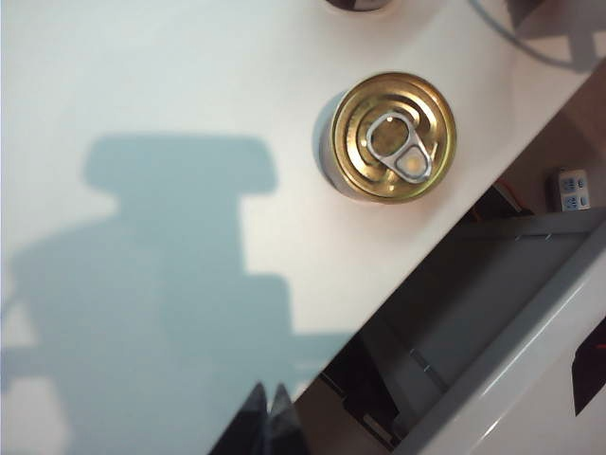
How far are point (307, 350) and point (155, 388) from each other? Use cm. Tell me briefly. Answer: The distance separating point (307, 350) and point (155, 388) is roughly 7.5 cm.
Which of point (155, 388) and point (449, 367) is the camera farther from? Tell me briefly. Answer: Between point (155, 388) and point (449, 367), the greater distance from the camera belongs to point (449, 367).
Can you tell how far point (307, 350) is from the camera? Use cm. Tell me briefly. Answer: From the lens, point (307, 350) is about 21.7 cm away.
